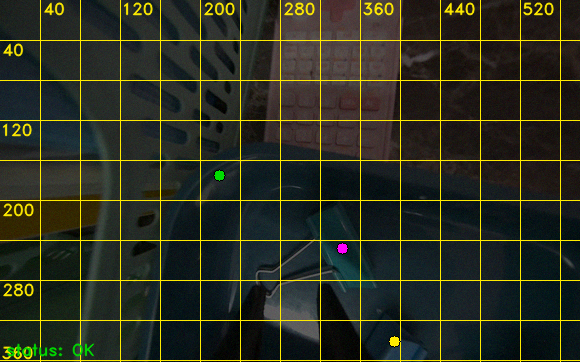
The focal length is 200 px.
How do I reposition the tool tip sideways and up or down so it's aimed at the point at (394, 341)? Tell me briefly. Translate 6.4 centimeters to the right and 4.8 centimeters down.
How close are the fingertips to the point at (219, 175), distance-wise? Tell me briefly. It's 6.3 centimeters.
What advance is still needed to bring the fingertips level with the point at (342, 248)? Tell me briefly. The point at (342, 248) is 3.6 centimeters ahead.
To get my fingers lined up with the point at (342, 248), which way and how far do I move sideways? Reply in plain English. 3.4 centimeters to the right to line up with the point at (342, 248).
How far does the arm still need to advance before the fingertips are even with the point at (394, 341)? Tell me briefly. 0.8 centimeters ahead.
